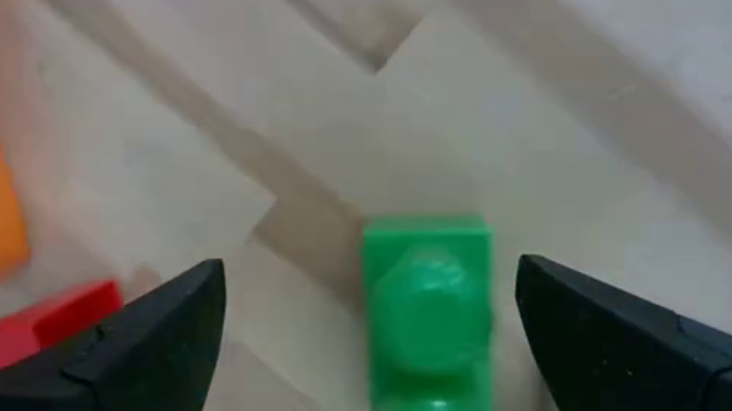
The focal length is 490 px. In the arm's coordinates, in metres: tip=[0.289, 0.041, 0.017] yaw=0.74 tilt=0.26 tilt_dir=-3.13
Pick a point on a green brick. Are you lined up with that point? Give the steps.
Green brick: pixel (426, 328)
Going straight down, the gripper lands at: (385, 286)
Gap right in the picture ≈ 0.010 m
Gap up in the picture ≈ -0.007 m
Picture right, in the arm's axes = (cos(yaw), sin(yaw)) = (cos(0.74), sin(0.74)) = (0.738, 0.674)
Picture up, in the arm's axes = (-sin(yaw), cos(yaw)) = (-0.674, 0.738)
Move = gap right · picture right + gap up · picture up = 0.010 · (0.738, 0.674) + (-0.007) · (-0.674, 0.738) = (0.012, 0.002) m
New position = tip + move = (0.289, 0.041) + (0.012, 0.002) = (0.301, 0.043) m
Distance to move = √(0.012² + 0.002²) = 0.012 m
Lined up (within 0.02 m)? 0.012 < 0.02, so yes
